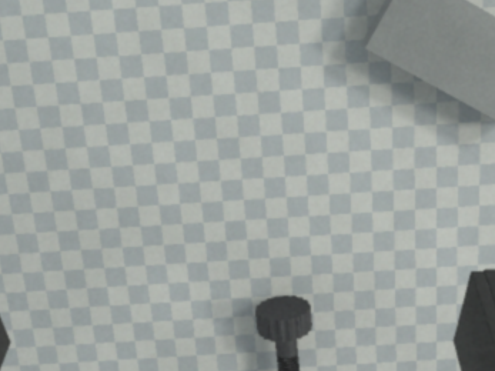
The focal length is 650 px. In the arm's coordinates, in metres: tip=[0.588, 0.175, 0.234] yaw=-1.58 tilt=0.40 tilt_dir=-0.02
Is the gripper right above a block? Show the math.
Block: at (460, 49)
Where the gripper would land: (253, 142)
Gap right in the picture ≈ 0.080 m
Gap up in the picture ≈ 0.039 m
Picture right, in the arm's axes = (cos(yaw), sin(yaw)) = (cos(-1.58), sin(-1.58)) = (-0.009, -1.000)
Picture up, in the arm's axes = (-sin(yaw), cos(yaw)) = (1.000, -0.009)
Move = gap right × picture right + gap up × picture up = 0.080 × (-0.009, -1.000) + 0.039 × (1.000, -0.009) = (0.038, -0.080) m
Goal = tip + move = (0.588, 0.175) + (0.038, -0.080) = (0.626, 0.095) m
Distance to move = √(0.038² + (-0.080)²) = 0.089 m
Lined up (within 0.02 m)? 0.089 ≥ 0.02, so no
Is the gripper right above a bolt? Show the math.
Bolt: at (284, 328)
Where the gripper would land: (253, 142)
Gap right in the picture ≈ 0.013 m
Gap up in the picture ≈ -0.074 m
Picture right, in the arm's axes = (cos(yaw), sin(yaw)) = (cos(-1.58), sin(-1.58)) = (-0.009, -1.000)
Picture up, in the arm's axes = (-sin(yaw), cos(yaw)) = (1.000, -0.009)
Move = gap right × picture right + gap up × picture up = 0.013 × (-0.009, -1.000) + (-0.074) × (1.000, -0.009) = (-0.074, -0.012) m
Goal = tip + move = (0.588, 0.175) + (-0.074, -0.012) = (0.514, 0.163) m
Distance to move = √((-0.074)² + (-0.012)²) = 0.075 m
Lined up (within 0.02 m)? 0.075 ≥ 0.02, so no
